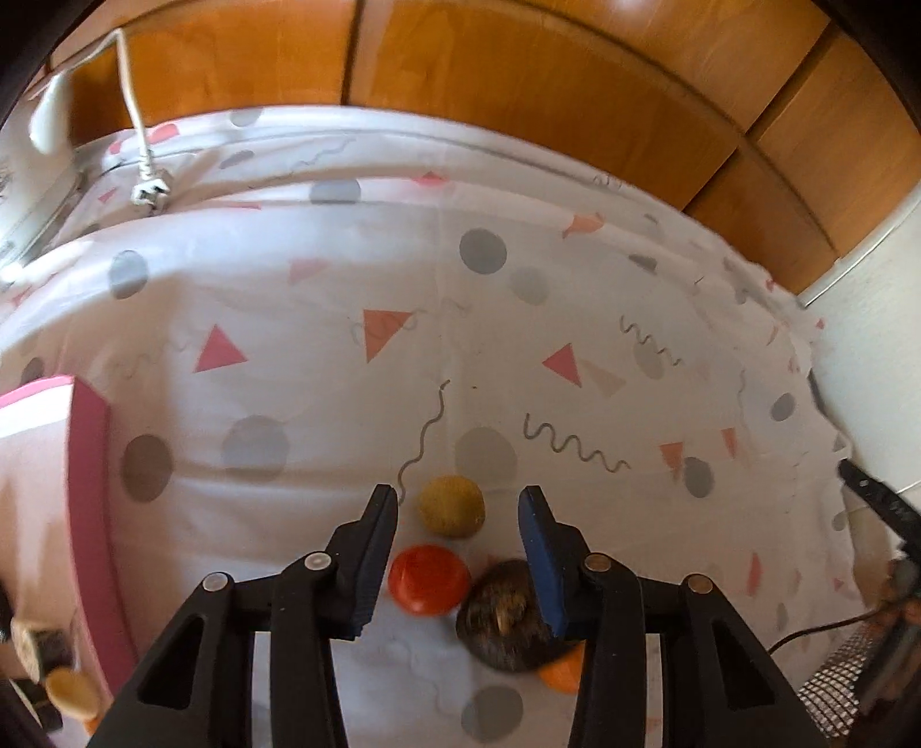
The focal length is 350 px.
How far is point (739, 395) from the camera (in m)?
0.23
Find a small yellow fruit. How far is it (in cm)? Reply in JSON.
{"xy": [452, 507], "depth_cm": 12.5}
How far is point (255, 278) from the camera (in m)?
0.15
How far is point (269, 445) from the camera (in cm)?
13.0
